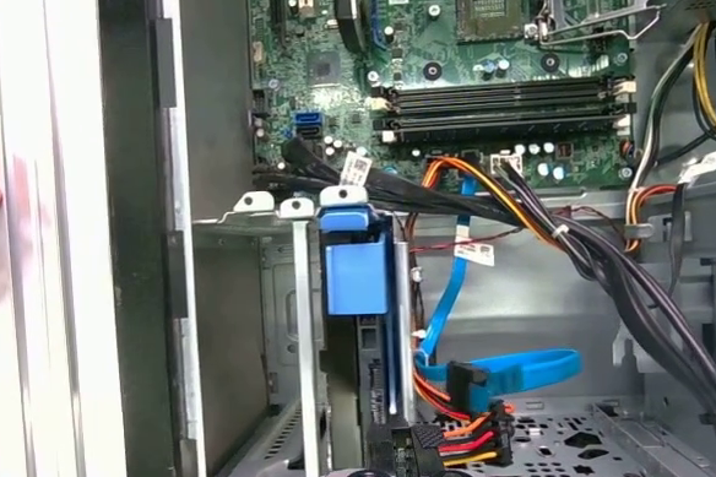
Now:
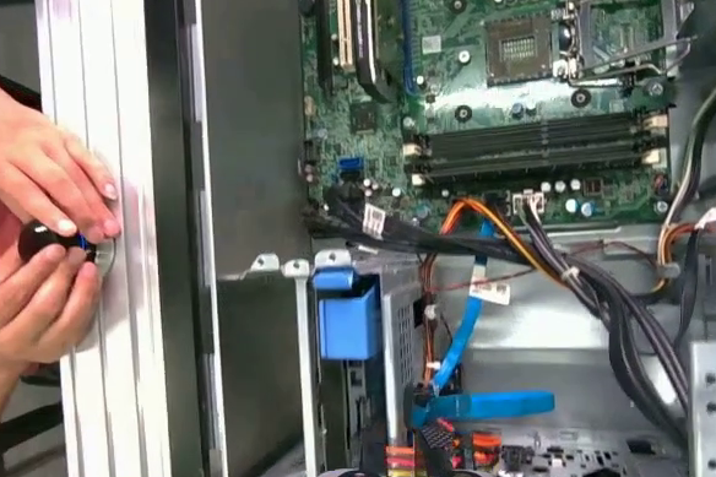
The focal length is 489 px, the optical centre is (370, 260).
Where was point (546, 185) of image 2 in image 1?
[520, 147]
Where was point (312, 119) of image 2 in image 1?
[261, 68]
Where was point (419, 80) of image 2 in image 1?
[388, 31]
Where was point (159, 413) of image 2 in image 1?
[57, 420]
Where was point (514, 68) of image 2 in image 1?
[485, 26]
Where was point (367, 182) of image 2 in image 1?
[328, 139]
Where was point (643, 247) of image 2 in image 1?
[607, 212]
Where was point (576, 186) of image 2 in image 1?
[550, 149]
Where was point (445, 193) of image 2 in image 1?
[416, 153]
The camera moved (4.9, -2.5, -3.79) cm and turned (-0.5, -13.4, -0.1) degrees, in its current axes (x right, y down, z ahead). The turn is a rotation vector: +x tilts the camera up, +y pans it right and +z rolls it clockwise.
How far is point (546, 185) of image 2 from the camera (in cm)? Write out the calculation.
In image 1: (520, 147)
Lens distortion: small
With the camera's turn undone = (520, 147) rotated by (0.5, 13.4, 0.1) degrees = (658, 130)
Shift in x = 658 - 546 = 112 px
Pixels from centre = 658 - 370 = 288 px
Depth = (focal length * move right - pixels from centre * move ahead) / shift = (489 * 4.9 - 288 * (-3.79)) / 112 = (2396.1 - (-1091.52)) / 112 = 3487.62 / 112 = 31.1 cm
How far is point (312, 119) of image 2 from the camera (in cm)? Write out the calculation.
In image 1: (261, 68)
Lens distortion: small
With the camera's turn undone = (261, 68) rotated by (0.5, 13.4, 0.1) degrees = (377, 68)
Shift in x = 377 - 312 = 65 px
Pixels from centre = 377 - 370 = 7 px
Depth = (focal length * move right - pixels from centre * move ahead) / shift = (489 * 4.9 - 7 * (-3.79)) / 65 = (2396.1 - (-26.53)) / 65 = 2422.63 / 65 = 37.3 cm
